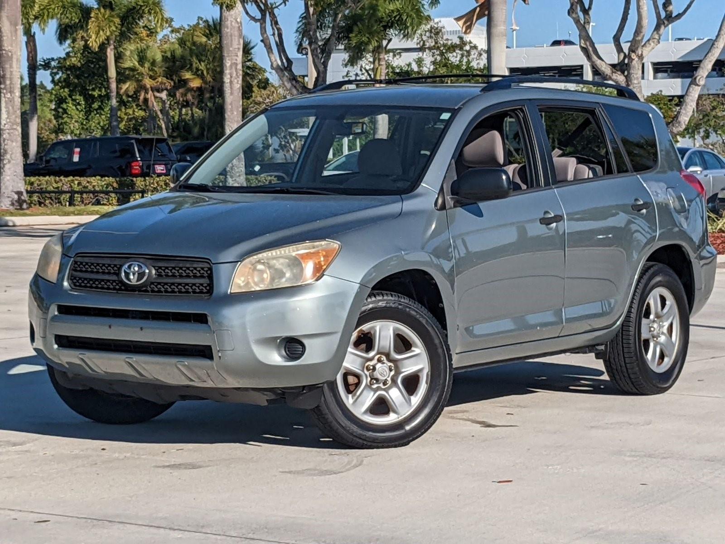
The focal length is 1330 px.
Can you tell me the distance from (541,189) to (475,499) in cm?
229

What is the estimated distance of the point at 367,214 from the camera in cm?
630

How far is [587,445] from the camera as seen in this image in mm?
6539

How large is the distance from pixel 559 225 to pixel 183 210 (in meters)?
2.06

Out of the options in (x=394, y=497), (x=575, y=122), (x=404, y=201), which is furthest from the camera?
(x=575, y=122)

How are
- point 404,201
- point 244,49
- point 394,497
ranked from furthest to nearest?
point 244,49 → point 404,201 → point 394,497

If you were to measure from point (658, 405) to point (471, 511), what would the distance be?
275cm

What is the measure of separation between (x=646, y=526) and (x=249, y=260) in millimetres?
2060

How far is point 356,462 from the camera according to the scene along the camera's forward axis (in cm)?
615

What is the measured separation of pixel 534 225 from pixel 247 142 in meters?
1.71

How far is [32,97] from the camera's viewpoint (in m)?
51.1

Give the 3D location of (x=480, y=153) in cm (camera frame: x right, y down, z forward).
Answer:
(64, -64, 720)

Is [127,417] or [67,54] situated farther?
[67,54]

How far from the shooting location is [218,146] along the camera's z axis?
7738 millimetres

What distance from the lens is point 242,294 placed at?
5.86m

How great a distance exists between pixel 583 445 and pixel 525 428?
0.49 meters

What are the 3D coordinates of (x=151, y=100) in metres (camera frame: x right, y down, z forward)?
(-10.16, -8.24, 63.78)

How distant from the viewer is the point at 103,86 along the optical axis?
64812mm

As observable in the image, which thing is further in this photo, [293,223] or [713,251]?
[713,251]

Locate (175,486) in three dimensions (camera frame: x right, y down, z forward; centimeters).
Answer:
(-80, 92, 569)

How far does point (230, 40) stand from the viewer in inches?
1005

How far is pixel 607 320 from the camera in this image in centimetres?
757

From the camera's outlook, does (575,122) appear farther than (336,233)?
Yes
